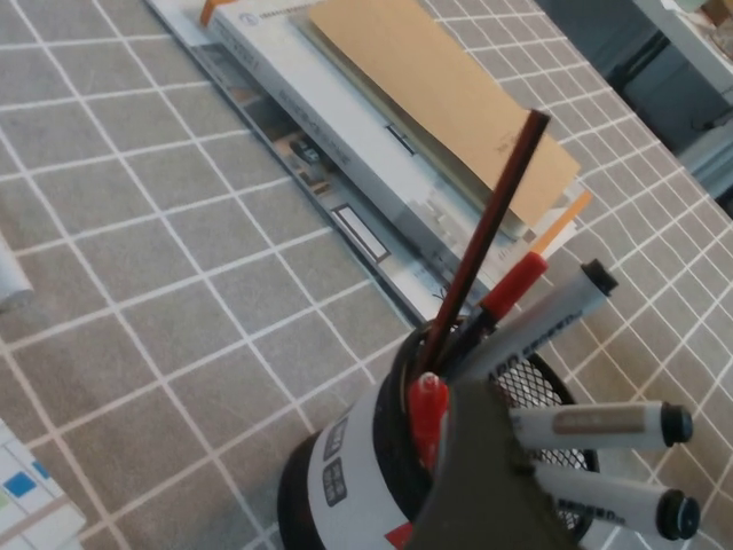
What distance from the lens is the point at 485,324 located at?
253 millimetres

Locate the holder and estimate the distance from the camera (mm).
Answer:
(345, 460), 252 mm

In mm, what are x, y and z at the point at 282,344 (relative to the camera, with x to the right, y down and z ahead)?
(-38, 29, 338)

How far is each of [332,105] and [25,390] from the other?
249 millimetres

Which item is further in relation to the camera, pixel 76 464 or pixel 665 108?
pixel 665 108

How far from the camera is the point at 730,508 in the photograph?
106 mm

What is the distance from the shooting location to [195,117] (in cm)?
39.5

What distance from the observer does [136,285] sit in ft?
1.035

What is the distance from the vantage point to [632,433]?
0.586 ft

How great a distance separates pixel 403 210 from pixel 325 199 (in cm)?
4.8

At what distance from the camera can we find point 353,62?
0.459m

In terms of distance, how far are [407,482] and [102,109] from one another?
0.840 ft

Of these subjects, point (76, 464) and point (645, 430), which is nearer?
point (645, 430)

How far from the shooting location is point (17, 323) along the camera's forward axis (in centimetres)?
27.8

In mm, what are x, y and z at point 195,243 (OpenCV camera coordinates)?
(-82, -20, 345)

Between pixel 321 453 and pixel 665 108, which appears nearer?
pixel 321 453

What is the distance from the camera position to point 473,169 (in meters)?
0.452

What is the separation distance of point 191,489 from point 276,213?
0.164m
